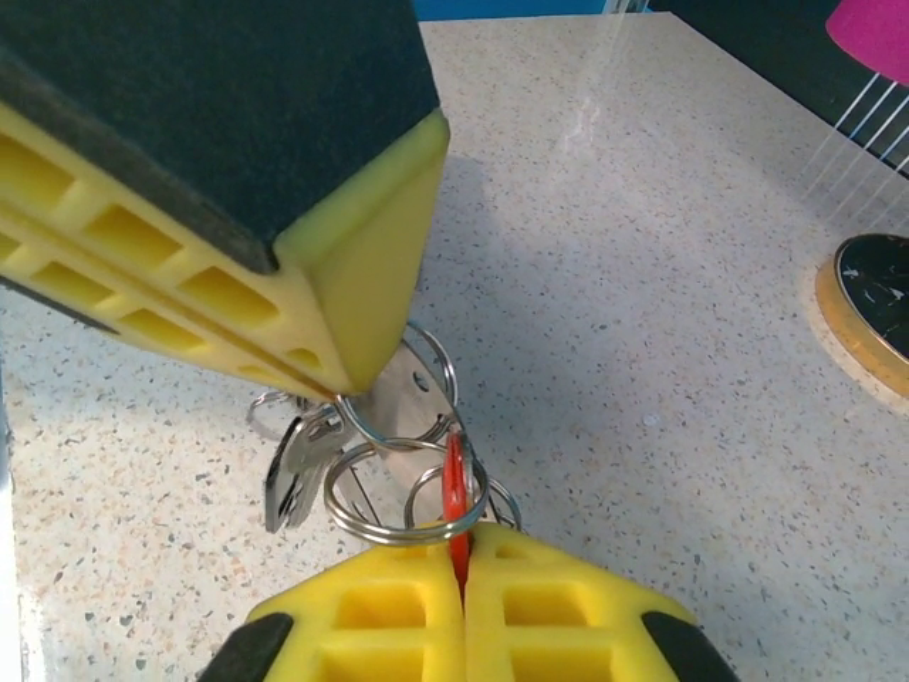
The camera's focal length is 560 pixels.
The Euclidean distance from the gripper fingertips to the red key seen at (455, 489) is 1.5 centimetres.
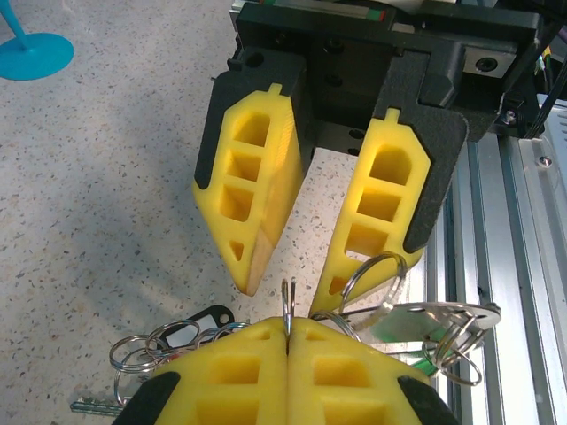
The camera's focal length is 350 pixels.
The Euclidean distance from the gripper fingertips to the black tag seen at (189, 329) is 13.6 centimetres.
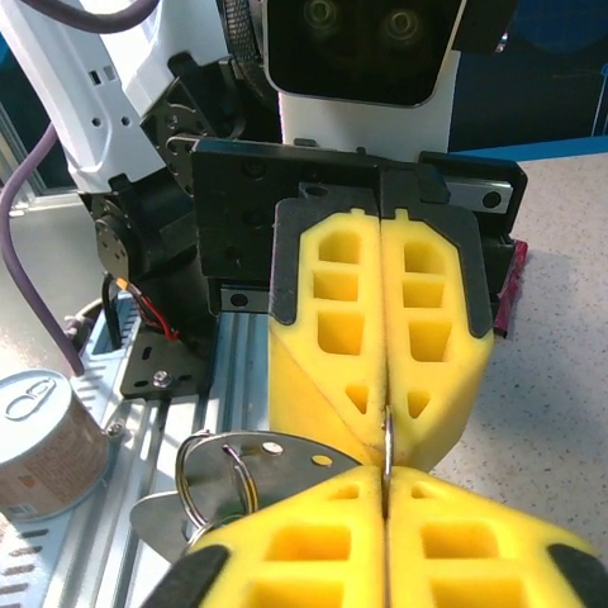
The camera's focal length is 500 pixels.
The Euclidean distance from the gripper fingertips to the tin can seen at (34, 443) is 28.4 centimetres.
